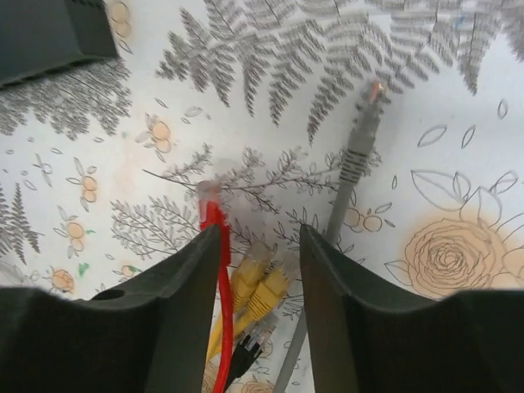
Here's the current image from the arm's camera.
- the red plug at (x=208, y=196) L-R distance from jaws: 1.0 in to the left
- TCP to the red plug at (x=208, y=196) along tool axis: 1.2 in
